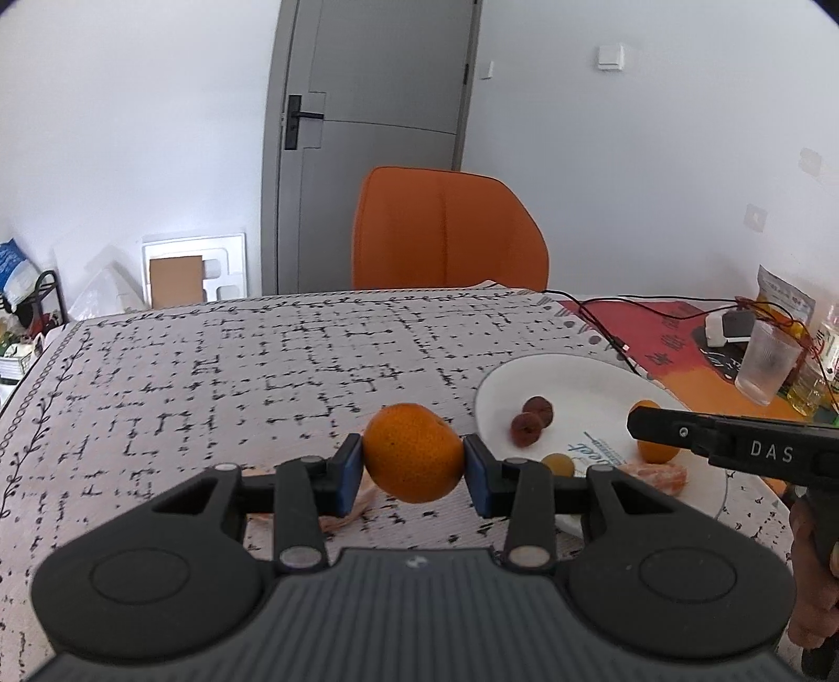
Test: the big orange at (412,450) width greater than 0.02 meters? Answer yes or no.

yes

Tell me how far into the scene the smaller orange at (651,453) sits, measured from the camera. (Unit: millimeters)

It's 255 millimeters away.

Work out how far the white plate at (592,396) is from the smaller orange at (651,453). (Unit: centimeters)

Approximately 7.9 centimeters.

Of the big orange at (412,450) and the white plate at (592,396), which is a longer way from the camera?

It would be the white plate.

